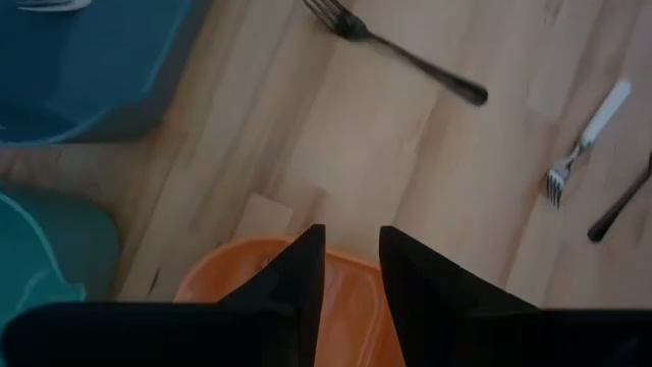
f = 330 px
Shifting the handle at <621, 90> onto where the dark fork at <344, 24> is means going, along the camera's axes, 0.31 meters to the left, 0.05 meters up and 0.05 meters back.
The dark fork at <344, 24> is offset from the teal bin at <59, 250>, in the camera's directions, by 0.16 meters to the right, 0.19 meters up and 0.14 meters forward.
